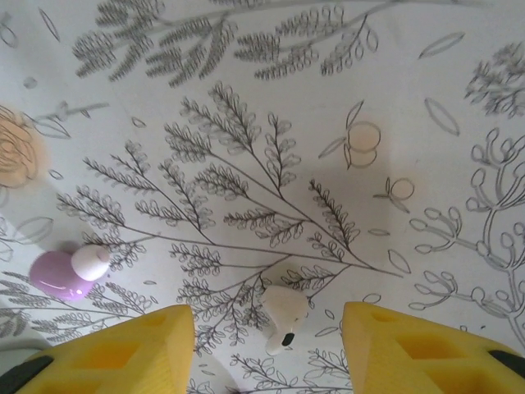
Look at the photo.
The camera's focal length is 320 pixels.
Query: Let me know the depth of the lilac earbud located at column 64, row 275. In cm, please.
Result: It's about 11.0 cm away.
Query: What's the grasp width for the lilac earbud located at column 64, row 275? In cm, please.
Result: Best guess: 1.7 cm.
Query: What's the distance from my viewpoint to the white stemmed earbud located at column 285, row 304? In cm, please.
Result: That's 10.9 cm.
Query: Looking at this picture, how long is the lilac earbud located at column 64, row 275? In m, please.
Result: Somewhere around 0.026 m.
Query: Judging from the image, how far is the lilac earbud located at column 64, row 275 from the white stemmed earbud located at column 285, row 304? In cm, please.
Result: That's roughly 7.7 cm.
